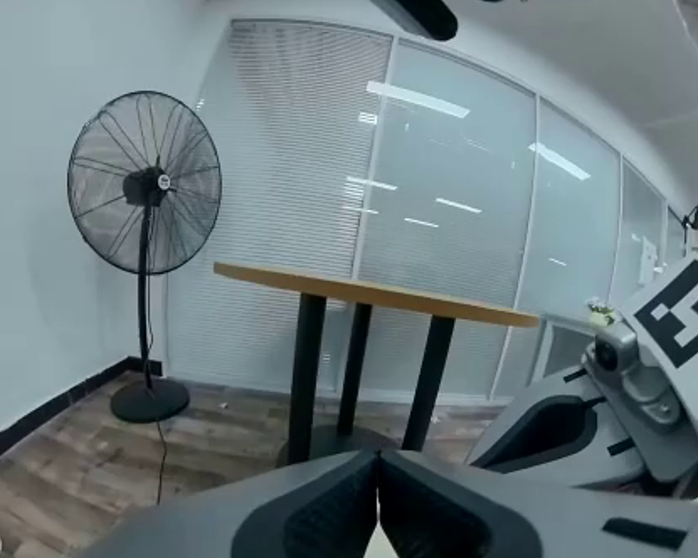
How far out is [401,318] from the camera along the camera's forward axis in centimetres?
148.1

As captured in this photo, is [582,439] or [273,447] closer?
[582,439]

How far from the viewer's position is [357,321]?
111.0 centimetres

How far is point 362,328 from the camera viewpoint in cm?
110.5

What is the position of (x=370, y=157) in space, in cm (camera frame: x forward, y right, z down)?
(146.0, 11.5, -71.1)

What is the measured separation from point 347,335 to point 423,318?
1.546 feet

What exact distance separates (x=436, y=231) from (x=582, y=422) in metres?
1.490

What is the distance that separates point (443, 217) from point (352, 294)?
1310 mm

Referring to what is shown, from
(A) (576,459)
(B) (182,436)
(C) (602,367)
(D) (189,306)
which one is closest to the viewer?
(A) (576,459)

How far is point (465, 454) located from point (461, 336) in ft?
2.457

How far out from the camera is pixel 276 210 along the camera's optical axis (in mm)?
1440

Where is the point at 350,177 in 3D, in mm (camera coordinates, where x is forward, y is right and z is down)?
(1457, 4, -581)

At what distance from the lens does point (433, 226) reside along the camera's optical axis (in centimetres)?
149.0

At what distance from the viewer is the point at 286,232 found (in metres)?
1.446

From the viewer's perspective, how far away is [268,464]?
0.839m

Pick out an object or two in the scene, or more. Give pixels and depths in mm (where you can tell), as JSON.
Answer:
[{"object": "standing fan", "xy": [145, 185]}, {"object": "wooden-topped table", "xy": [379, 293], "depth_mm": 374}]

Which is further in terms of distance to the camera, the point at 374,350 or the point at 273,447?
the point at 374,350

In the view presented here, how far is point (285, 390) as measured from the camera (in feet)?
4.810
